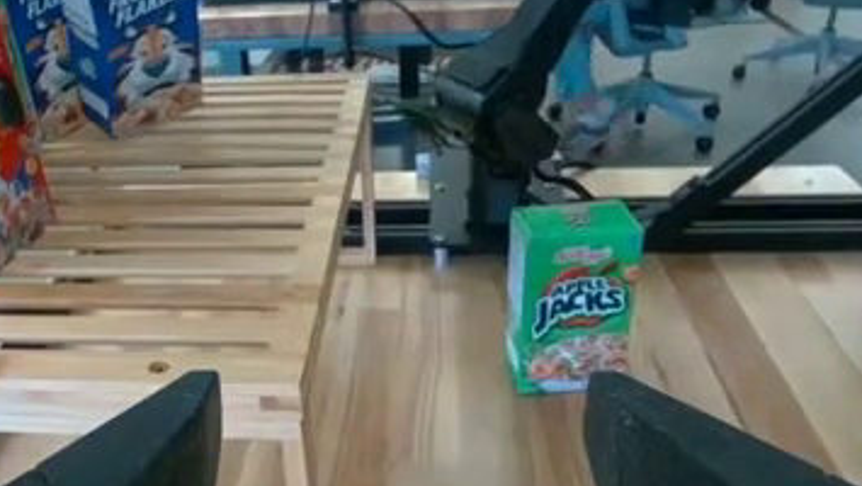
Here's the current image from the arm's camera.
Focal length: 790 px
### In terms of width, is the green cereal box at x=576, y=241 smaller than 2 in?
no

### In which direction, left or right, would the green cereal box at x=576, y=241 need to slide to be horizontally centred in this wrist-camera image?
left

